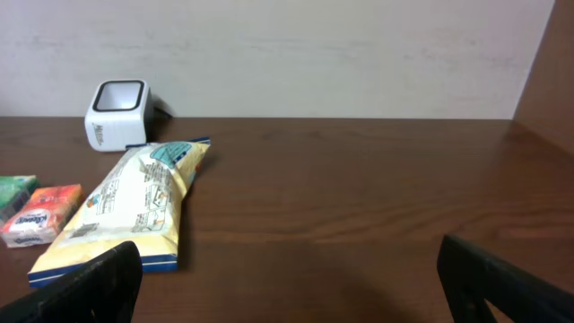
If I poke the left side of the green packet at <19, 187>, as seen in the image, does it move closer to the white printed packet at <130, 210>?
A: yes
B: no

A

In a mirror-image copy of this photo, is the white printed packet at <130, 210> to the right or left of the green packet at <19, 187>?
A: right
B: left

B

